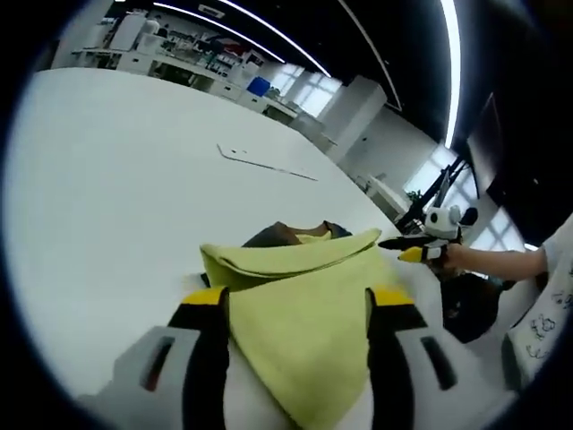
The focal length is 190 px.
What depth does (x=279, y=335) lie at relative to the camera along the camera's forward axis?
0.440 feet

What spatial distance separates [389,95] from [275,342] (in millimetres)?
5497

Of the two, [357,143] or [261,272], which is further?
[357,143]

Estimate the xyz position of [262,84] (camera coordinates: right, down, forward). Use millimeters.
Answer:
(-441, -1700, 2137)

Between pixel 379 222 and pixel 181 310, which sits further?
pixel 379 222

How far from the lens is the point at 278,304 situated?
15.9 centimetres

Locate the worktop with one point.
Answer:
(107, 197)

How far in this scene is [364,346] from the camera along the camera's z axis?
0.556 feet

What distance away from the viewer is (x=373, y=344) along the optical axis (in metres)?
0.067

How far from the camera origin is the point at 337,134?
418.7cm

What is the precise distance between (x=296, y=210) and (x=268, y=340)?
9.29 inches

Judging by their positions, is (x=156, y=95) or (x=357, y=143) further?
(x=357, y=143)

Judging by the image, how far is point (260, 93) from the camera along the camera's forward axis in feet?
7.285

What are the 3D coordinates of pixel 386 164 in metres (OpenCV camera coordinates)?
(2.457, -1.224, 4.578)

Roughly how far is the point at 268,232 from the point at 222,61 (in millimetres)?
6218

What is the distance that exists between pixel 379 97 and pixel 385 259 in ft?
15.968

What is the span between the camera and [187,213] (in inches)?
7.01

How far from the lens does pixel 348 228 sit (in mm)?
414
